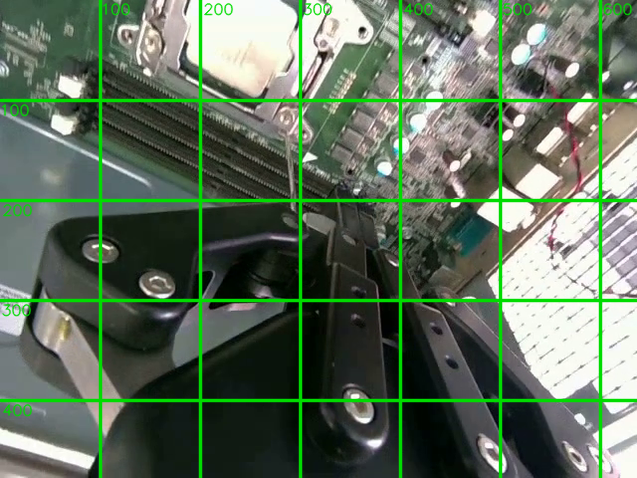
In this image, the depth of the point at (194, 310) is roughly 92 millimeters.
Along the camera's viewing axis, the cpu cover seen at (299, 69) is 182 millimeters out.
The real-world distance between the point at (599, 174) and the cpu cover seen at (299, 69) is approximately 142 millimeters.
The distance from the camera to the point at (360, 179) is 218 millimeters.
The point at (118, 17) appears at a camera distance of 179 millimeters.
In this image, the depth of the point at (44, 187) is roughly 177 millimeters.
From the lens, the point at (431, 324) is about 93 millimeters away.
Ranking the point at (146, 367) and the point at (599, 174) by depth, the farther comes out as the point at (599, 174).
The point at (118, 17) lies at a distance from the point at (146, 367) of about 176 millimeters.
